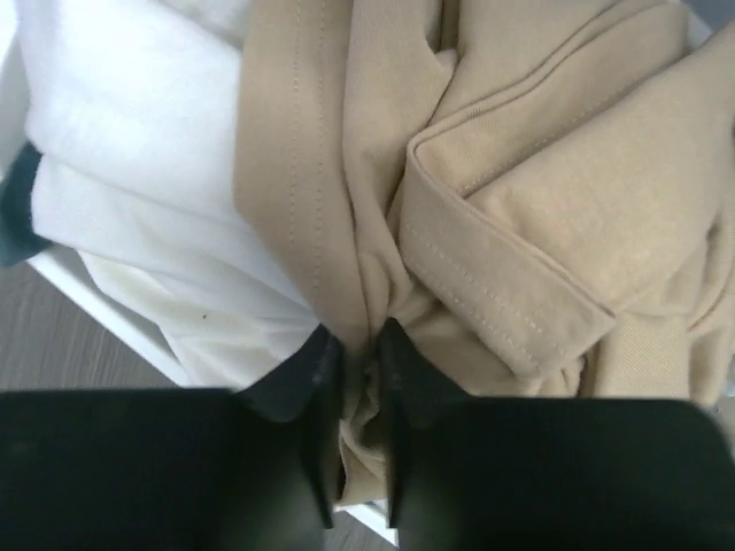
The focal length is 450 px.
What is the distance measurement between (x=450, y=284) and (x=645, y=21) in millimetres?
96

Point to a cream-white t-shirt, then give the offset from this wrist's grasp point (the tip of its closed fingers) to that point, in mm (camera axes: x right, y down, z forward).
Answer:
(138, 138), offset (-70, -61, -8)

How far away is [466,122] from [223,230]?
8.3cm

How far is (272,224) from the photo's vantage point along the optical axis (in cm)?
13.1

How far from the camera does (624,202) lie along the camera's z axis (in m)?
0.12

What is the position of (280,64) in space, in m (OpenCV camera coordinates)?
(-0.026, -0.063, 0.134)

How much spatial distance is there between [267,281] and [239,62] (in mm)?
70

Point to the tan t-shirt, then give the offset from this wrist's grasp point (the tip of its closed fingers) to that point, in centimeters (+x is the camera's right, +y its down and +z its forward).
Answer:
(517, 172), offset (4.3, -4.6, -2.7)

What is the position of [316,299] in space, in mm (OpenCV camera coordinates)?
(-15, 7, 128)

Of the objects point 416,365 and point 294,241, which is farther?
point 294,241

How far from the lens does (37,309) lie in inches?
11.44

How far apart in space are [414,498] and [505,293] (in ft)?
0.24

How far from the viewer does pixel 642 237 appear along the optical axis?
125mm

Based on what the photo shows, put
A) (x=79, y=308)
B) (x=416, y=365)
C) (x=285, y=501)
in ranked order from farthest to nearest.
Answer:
(x=79, y=308)
(x=416, y=365)
(x=285, y=501)

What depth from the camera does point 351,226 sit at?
0.13 metres

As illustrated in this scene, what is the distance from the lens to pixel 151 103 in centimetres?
14.0

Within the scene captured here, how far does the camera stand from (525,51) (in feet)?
0.43

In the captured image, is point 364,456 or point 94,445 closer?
point 94,445

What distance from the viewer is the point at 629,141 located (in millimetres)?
124
